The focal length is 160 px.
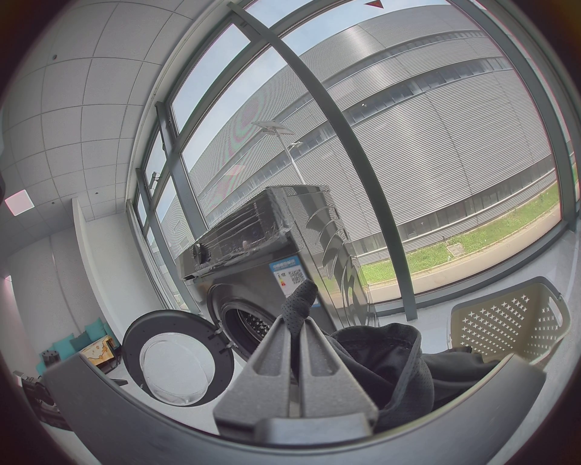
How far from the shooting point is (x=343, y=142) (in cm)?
61.7

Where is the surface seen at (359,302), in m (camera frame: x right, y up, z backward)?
(0.212, -0.219, -0.441)

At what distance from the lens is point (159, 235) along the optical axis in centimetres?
220.7

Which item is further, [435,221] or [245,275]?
[435,221]

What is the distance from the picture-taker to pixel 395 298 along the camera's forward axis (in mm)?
819

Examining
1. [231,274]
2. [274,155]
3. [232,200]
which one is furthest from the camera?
[232,200]

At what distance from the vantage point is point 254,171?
1043mm

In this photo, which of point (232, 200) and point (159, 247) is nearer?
point (232, 200)

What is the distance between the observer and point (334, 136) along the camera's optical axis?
73.4 cm

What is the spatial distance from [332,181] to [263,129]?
58.9cm

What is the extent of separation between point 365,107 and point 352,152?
28.4 cm

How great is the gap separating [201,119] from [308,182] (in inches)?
50.02

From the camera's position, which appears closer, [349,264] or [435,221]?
[349,264]

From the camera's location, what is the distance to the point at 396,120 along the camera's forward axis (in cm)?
56.4

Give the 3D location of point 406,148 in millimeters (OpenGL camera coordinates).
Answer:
(539, 391, -578)

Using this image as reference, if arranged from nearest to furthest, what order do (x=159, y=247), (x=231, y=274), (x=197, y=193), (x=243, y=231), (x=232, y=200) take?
(x=243, y=231) < (x=231, y=274) < (x=232, y=200) < (x=197, y=193) < (x=159, y=247)

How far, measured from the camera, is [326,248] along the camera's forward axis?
1.202 feet

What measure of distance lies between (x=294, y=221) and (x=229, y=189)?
110.4 centimetres

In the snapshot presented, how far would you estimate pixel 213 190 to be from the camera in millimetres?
1318

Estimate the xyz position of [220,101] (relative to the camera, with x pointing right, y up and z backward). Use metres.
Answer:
(-0.605, 1.111, -1.032)

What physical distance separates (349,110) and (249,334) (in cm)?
113.8

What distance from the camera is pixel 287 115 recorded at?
818 millimetres

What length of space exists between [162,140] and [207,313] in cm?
194.6
